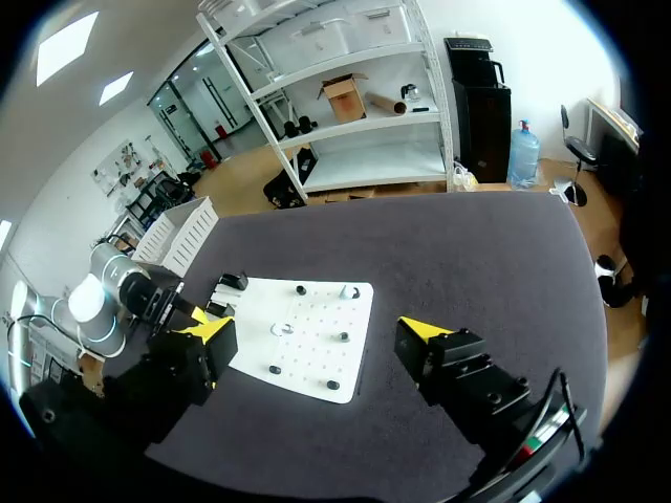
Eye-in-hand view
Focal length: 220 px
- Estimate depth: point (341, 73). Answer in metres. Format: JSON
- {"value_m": 1.26}
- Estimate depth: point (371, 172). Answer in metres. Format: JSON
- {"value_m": 1.53}
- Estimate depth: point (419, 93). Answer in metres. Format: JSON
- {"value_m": 1.19}
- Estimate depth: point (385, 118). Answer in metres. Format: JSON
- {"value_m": 1.08}
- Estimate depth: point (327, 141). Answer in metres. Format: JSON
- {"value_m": 1.85}
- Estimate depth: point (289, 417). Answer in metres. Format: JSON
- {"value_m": 0.21}
